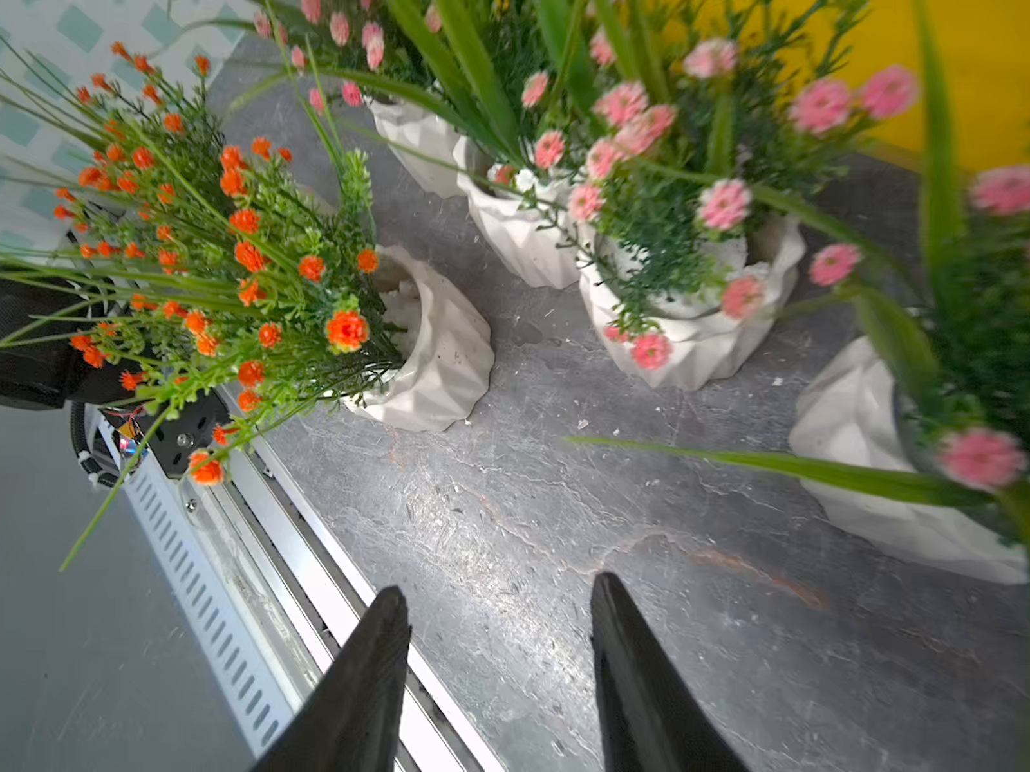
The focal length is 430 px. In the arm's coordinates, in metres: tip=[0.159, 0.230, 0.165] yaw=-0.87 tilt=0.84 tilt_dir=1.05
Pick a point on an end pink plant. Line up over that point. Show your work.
End pink plant: at (983, 459)
Going straight down, the gripper lands at: (595, 564)
Gap right in the image ≈ 0.093 m
Gap up in the image ≈ 0.031 m
Image right, in the arm's axes = (cos(yaw), sin(yaw)) = (cos(-0.87), sin(-0.87)) = (0.645, -0.764)
Image up, in the arm's axes = (-sin(yaw), cos(yaw)) = (0.764, 0.645)
Move = gap right × image right + gap up × image up = 0.093 × (0.645, -0.764) + 0.031 × (0.764, 0.645) = (0.084, -0.051) m
New position = tip + move = (0.159, 0.230) + (0.084, -0.051) = (0.243, 0.179) m
Length of the move = √(0.084² + (-0.051)²) = 0.098 m
Already lined up (within 0.02 m)? 0.098 ≥ 0.02, so no
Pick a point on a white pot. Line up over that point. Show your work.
White pot: at (845, 430)
Going straight down, the gripper lands at: (595, 564)
Gap right in the image ≈ 0.101 m
Gap up in the image ≈ 0.050 m
Image right, in the arm's axes = (cos(yaw), sin(yaw)) = (cos(-0.87), sin(-0.87)) = (0.645, -0.764)
Image up, in the arm's axes = (-sin(yaw), cos(yaw)) = (0.764, 0.645)
Move = gap right × image right + gap up × image up = 0.101 × (0.645, -0.764) + 0.050 × (0.764, 0.645) = (0.103, -0.045) m
New position = tip + move = (0.159, 0.230) + (0.103, -0.045) = (0.262, 0.185) m
Length of the move = √(0.103² + (-0.045)²) = 0.112 m
Already lined up (within 0.02 m)? 0.112 ≥ 0.02, so no
